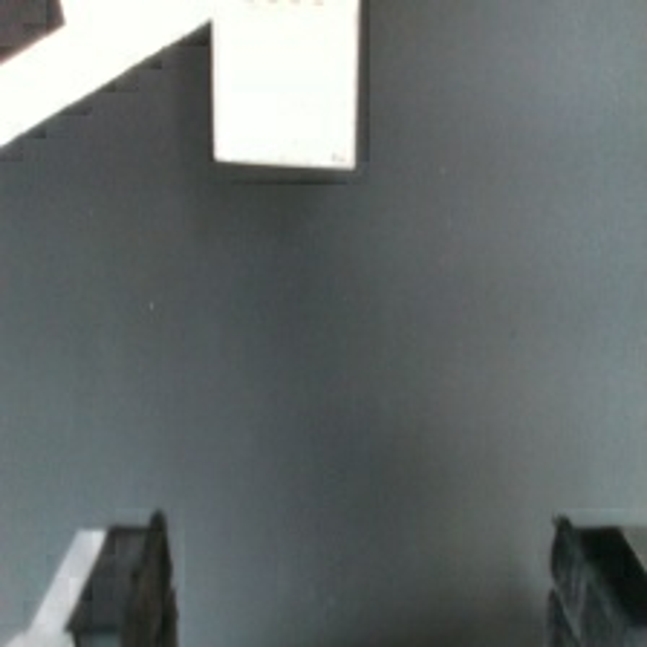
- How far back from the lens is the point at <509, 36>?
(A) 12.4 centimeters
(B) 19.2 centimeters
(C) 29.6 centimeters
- A
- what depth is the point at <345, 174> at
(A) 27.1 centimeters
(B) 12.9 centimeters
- B
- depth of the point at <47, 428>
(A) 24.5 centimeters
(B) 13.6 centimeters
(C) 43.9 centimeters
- B
